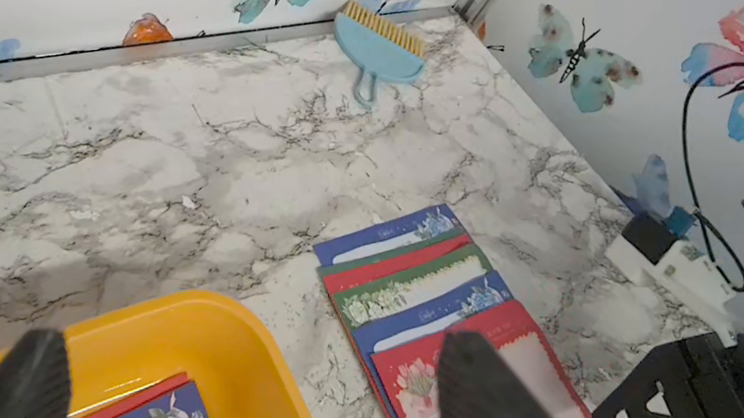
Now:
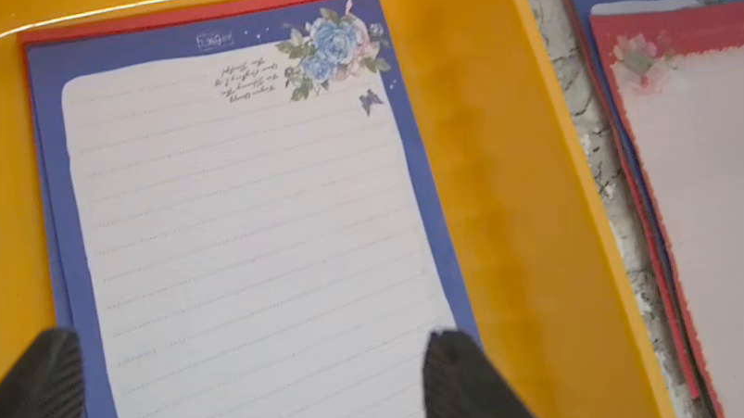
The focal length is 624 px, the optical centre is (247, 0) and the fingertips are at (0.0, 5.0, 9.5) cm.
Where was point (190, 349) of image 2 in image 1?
out of view
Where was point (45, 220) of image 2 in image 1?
out of view
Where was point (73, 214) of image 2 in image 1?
out of view
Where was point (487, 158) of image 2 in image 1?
out of view
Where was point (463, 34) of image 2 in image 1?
[262, 408]
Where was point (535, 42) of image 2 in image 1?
[301, 407]
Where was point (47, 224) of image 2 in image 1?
out of view
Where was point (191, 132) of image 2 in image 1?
out of view
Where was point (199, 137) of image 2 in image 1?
out of view
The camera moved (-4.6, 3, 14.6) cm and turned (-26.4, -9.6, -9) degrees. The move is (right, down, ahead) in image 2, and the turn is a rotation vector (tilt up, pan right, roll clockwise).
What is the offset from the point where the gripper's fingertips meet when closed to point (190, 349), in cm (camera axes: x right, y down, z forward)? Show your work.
In image 1: out of view, so can't triangulate
Estimated depth ≈ 24.0 cm
Right of the camera ≈ -2.2 cm
Down from the camera ≈ 12.6 cm
Offset = (right, down, depth) - fingertips = (-2.2, 12.6, 24.0) - (0.0, 5.0, 9.5) = (-2.2, 7.6, 14.5) cm
Between the fingers? no
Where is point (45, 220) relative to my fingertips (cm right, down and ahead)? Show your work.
In image 1: out of view, so can't triangulate
Estimated depth ≈ 23.7 cm
Right of the camera ≈ -7.7 cm
Down from the camera ≈ 7.8 cm
Offset = (right, down, depth) - fingertips = (-7.7, 7.8, 23.7) - (0.0, 5.0, 9.5) = (-7.7, 2.8, 14.2) cm
Between the fingers? no
